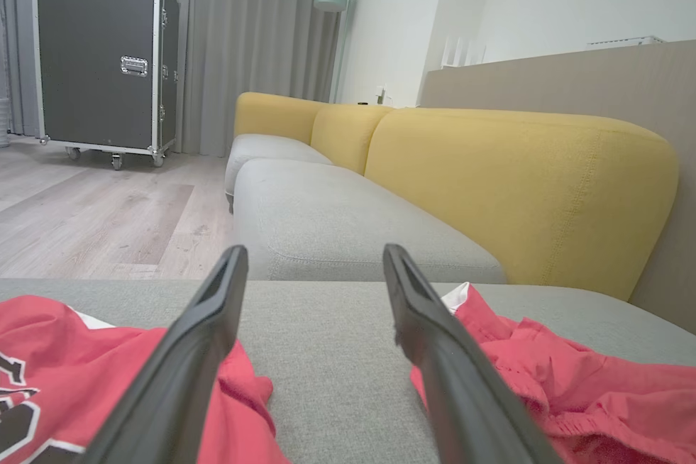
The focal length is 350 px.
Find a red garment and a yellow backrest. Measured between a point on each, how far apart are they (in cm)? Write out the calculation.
Red garment: pixel (15, 385), depth ≈ 19.1 cm
Yellow backrest: pixel (550, 183), depth ≈ 72.5 cm
Gap in the image plane ≈ 69.9 cm
Depth gap = 72.5 - 19.1 = 53.4 cm
Total distance = √(gap in the image plane² + depth gap²) = √(69.9² + 53.4²) = 88.0 cm
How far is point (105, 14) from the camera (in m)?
2.023
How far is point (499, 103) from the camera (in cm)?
130.6
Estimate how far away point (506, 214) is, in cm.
82.3
